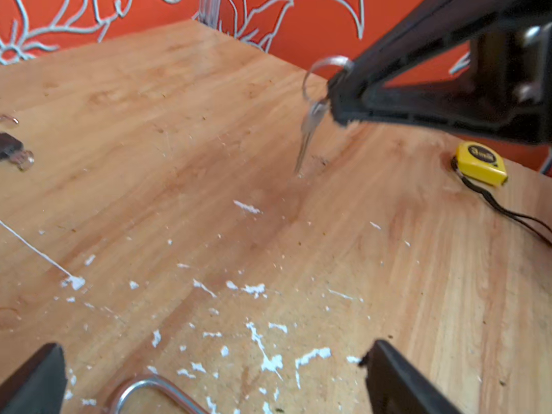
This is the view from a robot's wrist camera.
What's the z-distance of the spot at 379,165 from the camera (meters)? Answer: 0.483 m.
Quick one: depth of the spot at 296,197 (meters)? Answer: 0.396 m or so.
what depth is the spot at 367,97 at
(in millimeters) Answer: Looks like 155 mm.
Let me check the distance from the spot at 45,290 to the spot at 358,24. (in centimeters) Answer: ~65.2 cm
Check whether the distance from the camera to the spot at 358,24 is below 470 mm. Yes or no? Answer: no
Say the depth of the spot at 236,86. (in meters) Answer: Somewhere near 0.541 m.
